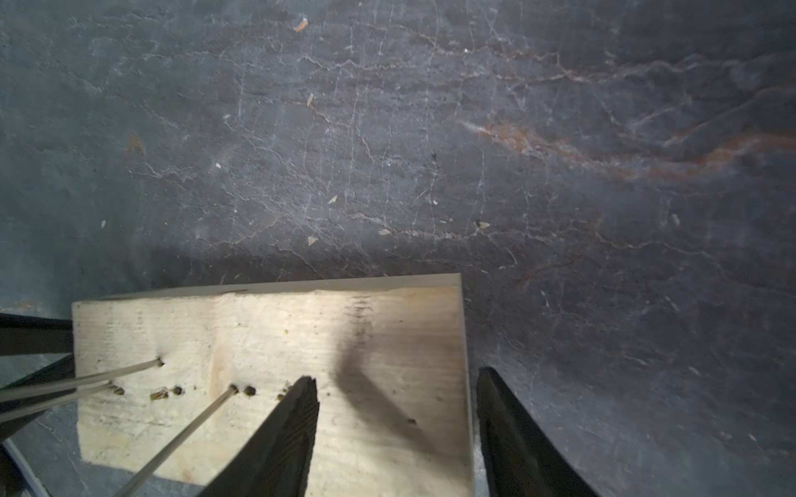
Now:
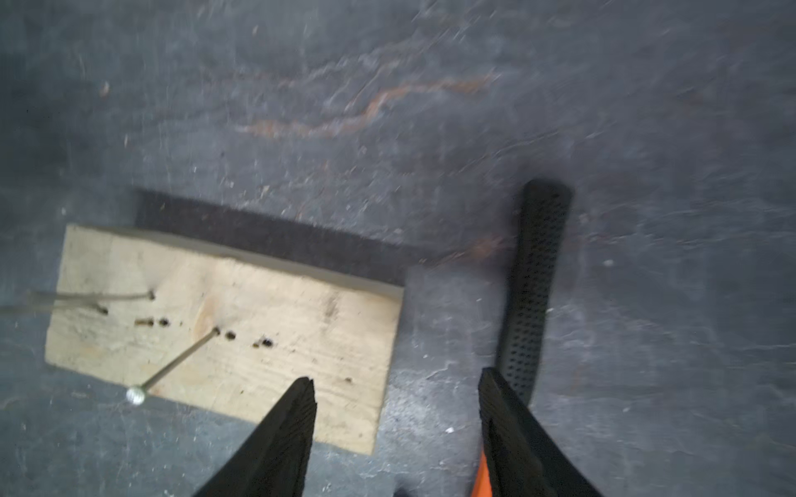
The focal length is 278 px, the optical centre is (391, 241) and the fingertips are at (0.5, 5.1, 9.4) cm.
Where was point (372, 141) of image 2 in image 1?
[699, 212]
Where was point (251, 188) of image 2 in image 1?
[462, 217]
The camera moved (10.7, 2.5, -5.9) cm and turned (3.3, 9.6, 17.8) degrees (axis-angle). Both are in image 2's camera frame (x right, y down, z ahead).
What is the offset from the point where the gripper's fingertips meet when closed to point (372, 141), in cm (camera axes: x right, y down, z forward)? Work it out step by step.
In image 1: (699, 212)
Lens distortion: small
Without the rotation = (699, 212) rotated by (-3.3, -9.6, -17.8) degrees = (592, 159)
Parallax in x = 592 - 372 = 220 px
Pixels from centre = 592 - 391 = 201 px
Depth = (focal length * move right - pixels from centre * move ahead) / parallax = (278 * 10.7 - 201 * (-5.9)) / 220 = (2974.6 - (-1185.9)) / 220 = 4160.5 / 220 = 18.9 cm
Right of the camera ~ -1.3 cm
Down from the camera ~ -6.3 cm
Offset = (right, down, depth) - fingertips = (-1.3, -6.3, 18.9) - (0.5, 5.1, 9.4) = (-1.8, -11.4, 9.5) cm
Between the fingers? no
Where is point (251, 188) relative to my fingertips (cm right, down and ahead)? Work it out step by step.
In image 1: (462, 217)
Lens distortion: small
Without the rotation = (462, 217) rotated by (-3.3, -9.6, -17.8) degrees = (407, 220)
Parallax in x = 407 - 251 = 156 px
Pixels from centre = 407 - 391 = 16 px
Depth = (focal length * move right - pixels from centre * move ahead) / parallax = (278 * 10.7 - 16 * (-5.9)) / 156 = (2974.6 - (-94.4)) / 156 = 3069 / 156 = 19.7 cm
Right of the camera ~ -10.0 cm
Down from the camera ~ -3.5 cm
Offset = (right, down, depth) - fingertips = (-10.0, -3.5, 19.7) - (0.5, 5.1, 9.4) = (-10.5, -8.6, 10.3) cm
Between the fingers? no
